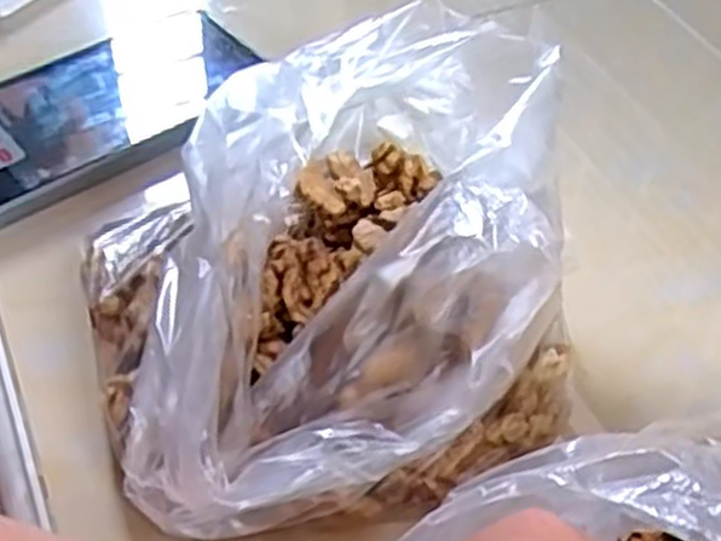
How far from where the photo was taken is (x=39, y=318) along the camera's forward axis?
0.36 m

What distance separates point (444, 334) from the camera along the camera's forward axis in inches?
11.37

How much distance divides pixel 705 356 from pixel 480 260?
112 mm

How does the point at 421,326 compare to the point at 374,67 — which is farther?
the point at 374,67

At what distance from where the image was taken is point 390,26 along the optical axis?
0.32 m

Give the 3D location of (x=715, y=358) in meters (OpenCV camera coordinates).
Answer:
(0.132, 0.033, 0.343)

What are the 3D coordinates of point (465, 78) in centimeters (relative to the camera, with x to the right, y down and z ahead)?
(3.9, -7.1, 34.6)

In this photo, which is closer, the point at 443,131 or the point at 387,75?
the point at 387,75

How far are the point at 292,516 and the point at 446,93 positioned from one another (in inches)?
6.40

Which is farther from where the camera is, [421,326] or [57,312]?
[57,312]

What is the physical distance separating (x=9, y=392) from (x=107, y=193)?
0.322 feet

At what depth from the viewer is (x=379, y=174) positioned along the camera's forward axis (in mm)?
356

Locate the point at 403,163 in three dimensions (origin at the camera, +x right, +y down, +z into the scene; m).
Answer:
(0.016, -0.040, 0.351)

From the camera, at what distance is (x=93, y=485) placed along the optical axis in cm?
30.8

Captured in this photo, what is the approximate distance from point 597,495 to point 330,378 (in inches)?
4.52

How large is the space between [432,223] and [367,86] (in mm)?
64

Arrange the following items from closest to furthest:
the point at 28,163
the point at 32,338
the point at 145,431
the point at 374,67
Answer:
the point at 145,431
the point at 374,67
the point at 32,338
the point at 28,163

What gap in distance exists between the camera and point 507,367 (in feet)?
0.94

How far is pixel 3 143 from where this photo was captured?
1.309 ft

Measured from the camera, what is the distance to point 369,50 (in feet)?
1.04

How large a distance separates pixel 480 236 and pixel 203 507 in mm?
111

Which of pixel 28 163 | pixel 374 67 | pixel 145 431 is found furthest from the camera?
pixel 28 163

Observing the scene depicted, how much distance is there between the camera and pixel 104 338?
323 mm
